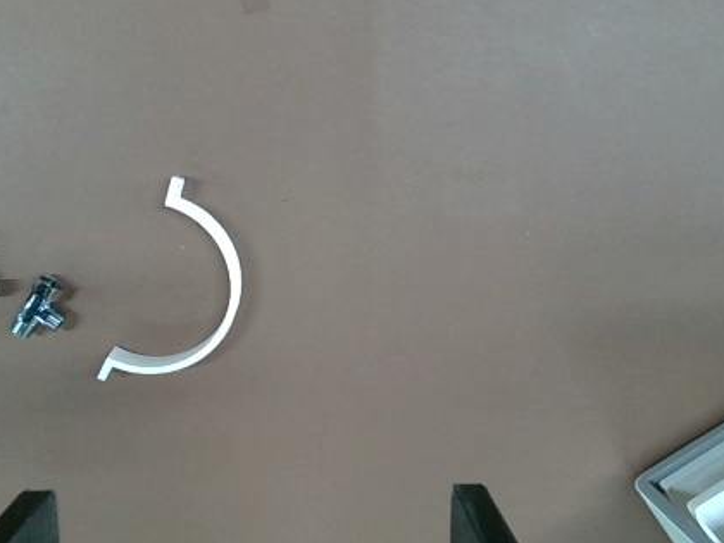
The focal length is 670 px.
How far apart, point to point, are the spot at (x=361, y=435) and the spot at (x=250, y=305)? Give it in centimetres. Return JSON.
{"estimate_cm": 16.0}

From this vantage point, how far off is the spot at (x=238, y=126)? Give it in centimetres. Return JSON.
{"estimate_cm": 56.2}

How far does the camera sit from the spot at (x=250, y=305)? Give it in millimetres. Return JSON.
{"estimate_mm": 595}

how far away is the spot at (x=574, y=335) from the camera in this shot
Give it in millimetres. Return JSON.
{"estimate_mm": 628}

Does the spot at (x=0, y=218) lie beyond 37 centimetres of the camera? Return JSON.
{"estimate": true}

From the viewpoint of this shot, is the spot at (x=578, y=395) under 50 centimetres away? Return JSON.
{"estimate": false}

